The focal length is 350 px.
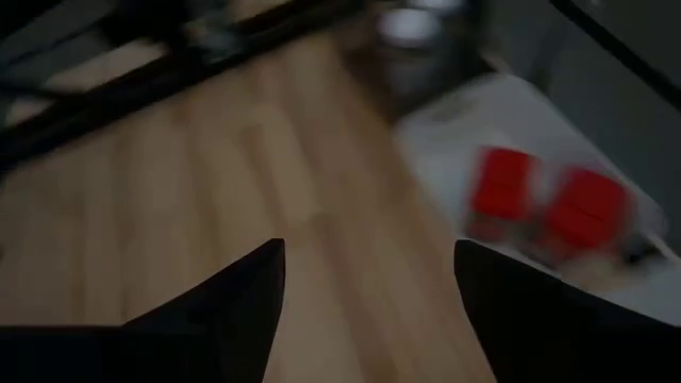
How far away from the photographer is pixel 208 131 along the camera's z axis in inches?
20.47

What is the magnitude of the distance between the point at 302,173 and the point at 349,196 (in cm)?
7.3

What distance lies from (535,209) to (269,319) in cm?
27.2

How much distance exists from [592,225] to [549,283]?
0.793 ft

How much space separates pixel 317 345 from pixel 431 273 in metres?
0.138

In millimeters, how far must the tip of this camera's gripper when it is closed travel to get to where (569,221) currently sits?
232

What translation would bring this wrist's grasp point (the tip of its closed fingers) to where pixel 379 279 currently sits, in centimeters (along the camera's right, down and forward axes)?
(2.8, 7.3, 26.1)

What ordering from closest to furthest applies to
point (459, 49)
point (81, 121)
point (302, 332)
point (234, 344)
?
1. point (234, 344)
2. point (302, 332)
3. point (459, 49)
4. point (81, 121)

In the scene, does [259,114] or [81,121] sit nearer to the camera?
[259,114]

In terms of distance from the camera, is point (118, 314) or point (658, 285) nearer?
point (658, 285)

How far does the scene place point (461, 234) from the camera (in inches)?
14.55

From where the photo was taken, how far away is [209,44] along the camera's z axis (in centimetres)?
54.7

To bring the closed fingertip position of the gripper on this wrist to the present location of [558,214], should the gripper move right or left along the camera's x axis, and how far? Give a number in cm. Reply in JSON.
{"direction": "right", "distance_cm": 16.1}

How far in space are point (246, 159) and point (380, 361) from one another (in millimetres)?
308

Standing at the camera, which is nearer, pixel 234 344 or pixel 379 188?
pixel 234 344

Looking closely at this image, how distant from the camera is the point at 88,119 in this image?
22.39 inches

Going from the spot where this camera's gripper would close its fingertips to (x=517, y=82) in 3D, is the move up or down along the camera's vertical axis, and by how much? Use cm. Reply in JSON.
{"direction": "up", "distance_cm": 13.2}

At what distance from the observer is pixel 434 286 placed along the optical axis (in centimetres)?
35.5

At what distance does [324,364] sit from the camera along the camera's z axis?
345 millimetres

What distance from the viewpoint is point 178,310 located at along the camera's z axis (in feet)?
0.207

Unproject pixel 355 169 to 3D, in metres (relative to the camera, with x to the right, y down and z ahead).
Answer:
(0.016, -0.030, 0.437)

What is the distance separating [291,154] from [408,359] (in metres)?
0.285

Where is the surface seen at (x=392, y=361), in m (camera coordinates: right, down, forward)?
(0.047, 0.162, 0.334)

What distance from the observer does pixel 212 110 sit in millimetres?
538

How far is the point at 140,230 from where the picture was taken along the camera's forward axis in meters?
0.466

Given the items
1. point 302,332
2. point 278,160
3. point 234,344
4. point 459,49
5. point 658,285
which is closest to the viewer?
point 234,344

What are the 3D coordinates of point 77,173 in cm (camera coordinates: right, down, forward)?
(-42.0, -3.1, 54.2)
